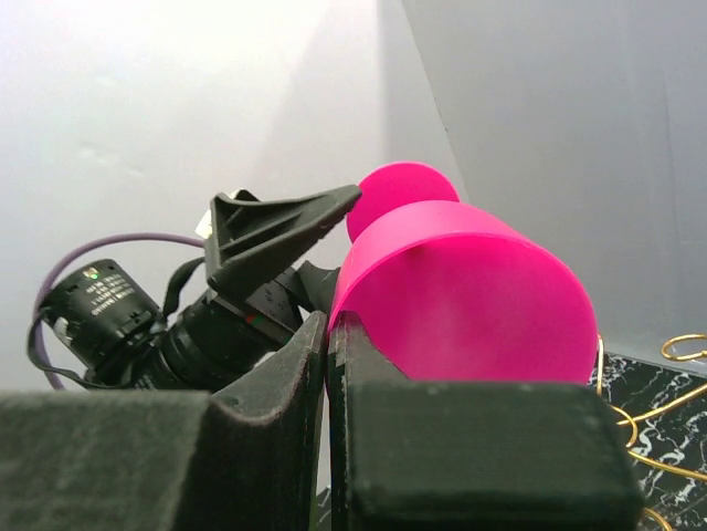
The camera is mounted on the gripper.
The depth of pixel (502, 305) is 16.1 cm.
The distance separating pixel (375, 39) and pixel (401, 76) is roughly 8.9 cm.
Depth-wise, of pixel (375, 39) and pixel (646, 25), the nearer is pixel (646, 25).
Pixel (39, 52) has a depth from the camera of 60.8 cm.
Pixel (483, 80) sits 82.6 cm from the camera.
